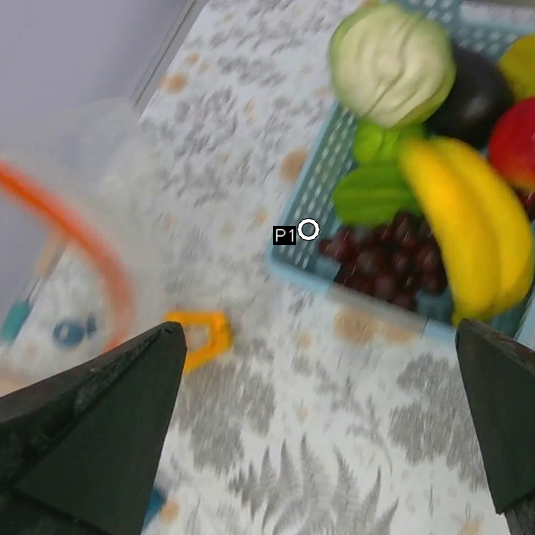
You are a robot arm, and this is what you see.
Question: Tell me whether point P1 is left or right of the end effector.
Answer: I'm going with left.

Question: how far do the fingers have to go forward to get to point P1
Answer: Something like 8.9 in.

